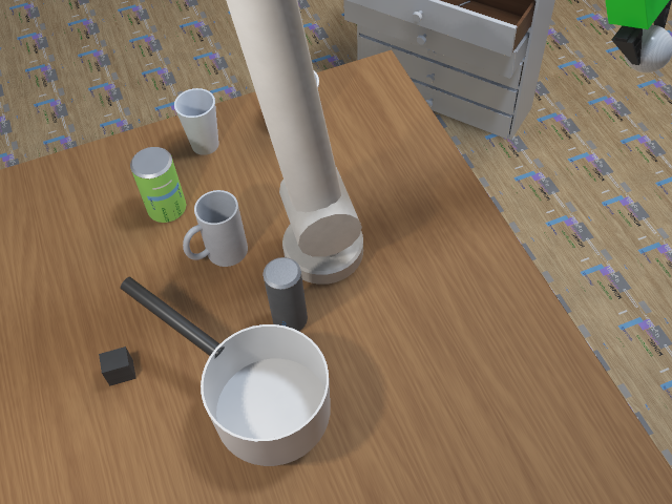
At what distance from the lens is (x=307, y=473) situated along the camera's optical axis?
42.40 inches

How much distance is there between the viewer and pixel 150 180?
1.24 metres

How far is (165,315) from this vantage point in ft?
3.62

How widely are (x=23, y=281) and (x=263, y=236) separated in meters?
0.39

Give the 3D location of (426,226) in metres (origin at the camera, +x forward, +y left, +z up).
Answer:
(1.307, -0.149, 0.042)

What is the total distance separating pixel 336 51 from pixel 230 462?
1.91 m

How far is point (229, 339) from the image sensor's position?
3.587 ft

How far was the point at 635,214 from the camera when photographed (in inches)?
89.59

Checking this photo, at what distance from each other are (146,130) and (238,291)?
1.323ft

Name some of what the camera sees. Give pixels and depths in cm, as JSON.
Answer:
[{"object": "ball", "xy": [653, 49], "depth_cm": 110.3}, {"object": "can", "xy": [286, 293], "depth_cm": 110.4}, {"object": "pot", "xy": [256, 385], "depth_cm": 115.0}, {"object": "cup", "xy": [201, 125], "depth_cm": 134.8}]

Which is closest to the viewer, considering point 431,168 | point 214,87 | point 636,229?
point 431,168

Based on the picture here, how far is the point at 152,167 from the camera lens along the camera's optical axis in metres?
1.24

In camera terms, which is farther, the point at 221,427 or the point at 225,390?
the point at 225,390

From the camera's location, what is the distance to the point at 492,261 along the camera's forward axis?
126.1 centimetres

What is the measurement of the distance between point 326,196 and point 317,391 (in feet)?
0.91

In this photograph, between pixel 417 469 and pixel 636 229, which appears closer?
pixel 417 469

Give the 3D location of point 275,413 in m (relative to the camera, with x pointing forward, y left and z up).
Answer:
(1.125, 0.085, -0.228)

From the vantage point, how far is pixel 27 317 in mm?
1238
